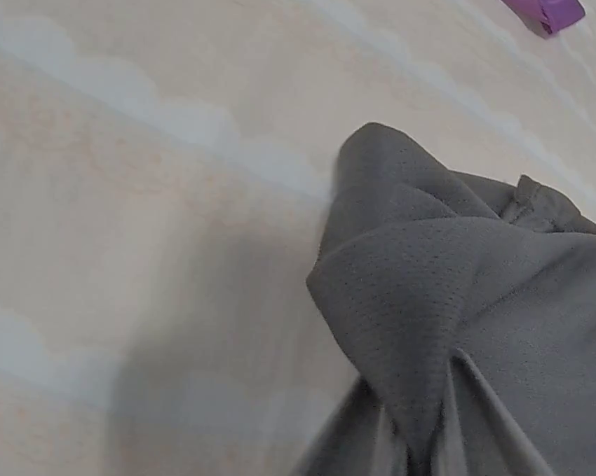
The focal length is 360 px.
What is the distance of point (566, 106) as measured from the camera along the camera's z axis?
21.9 centimetres

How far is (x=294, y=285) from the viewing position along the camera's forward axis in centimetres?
12.0

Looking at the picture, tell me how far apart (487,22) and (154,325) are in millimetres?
246

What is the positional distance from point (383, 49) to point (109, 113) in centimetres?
11.5

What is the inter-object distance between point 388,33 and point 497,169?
9.2 cm

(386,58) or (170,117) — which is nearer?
(170,117)

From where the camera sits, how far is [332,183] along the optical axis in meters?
0.13

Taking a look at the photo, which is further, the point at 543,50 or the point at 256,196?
the point at 543,50

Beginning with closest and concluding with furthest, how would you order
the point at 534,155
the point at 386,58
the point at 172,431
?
1. the point at 172,431
2. the point at 386,58
3. the point at 534,155

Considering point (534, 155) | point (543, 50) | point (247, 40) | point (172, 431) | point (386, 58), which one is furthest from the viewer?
point (543, 50)

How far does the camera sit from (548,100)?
20.6cm

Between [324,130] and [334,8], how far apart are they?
2.35 inches

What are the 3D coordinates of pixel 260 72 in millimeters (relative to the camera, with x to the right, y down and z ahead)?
(-16, -57, 123)

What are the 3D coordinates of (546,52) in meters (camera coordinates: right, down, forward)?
(0.194, -0.148, 0.219)

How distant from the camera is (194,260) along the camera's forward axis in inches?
4.30

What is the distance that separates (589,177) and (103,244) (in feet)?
0.99

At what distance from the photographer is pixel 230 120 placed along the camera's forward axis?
0.12 meters

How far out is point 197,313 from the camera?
0.354 ft

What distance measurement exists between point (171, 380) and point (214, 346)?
1.5cm

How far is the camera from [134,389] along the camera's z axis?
98 millimetres

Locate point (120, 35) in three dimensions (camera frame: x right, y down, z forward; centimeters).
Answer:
(-6.1, -6.0, 10.5)

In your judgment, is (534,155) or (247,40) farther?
(534,155)

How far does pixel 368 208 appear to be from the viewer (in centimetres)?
11.5
